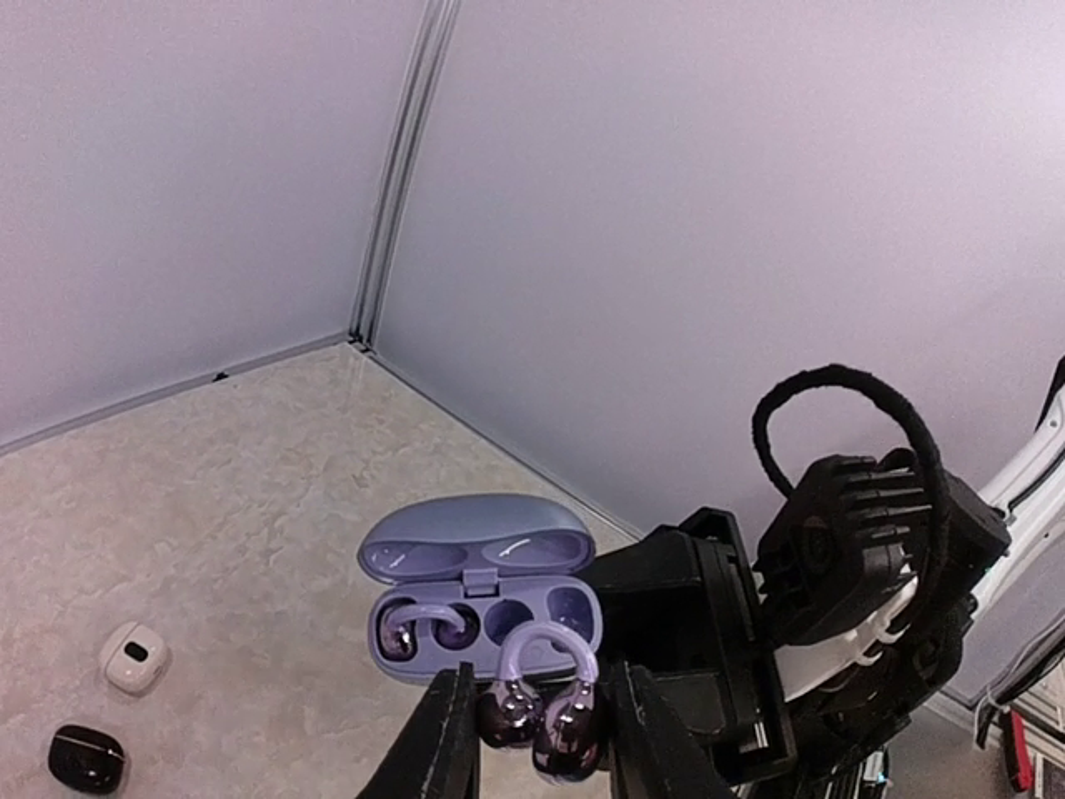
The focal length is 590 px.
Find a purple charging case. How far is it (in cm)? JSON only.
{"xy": [501, 556], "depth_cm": 14.5}
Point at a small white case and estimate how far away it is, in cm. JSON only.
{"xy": [135, 656], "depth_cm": 32.2}
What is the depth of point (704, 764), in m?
0.06
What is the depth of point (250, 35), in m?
0.48
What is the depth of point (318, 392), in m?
0.70
